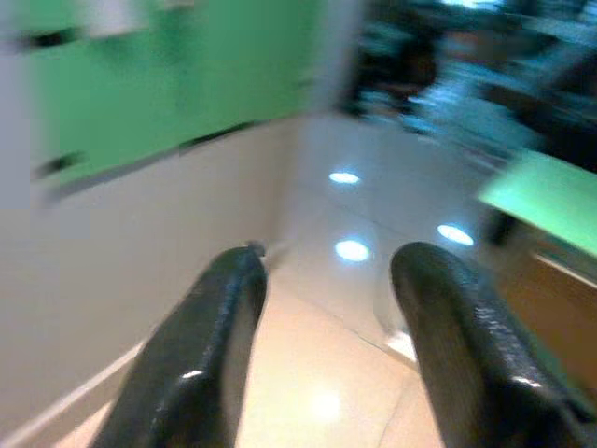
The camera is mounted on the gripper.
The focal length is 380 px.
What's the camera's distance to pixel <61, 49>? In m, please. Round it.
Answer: 0.39
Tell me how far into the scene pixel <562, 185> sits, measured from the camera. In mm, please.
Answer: 803
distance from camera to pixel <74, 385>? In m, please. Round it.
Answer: 0.70
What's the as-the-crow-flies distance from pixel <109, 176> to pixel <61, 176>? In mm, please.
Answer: 64
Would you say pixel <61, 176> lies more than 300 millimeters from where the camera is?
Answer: yes
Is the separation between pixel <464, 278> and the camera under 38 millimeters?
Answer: no
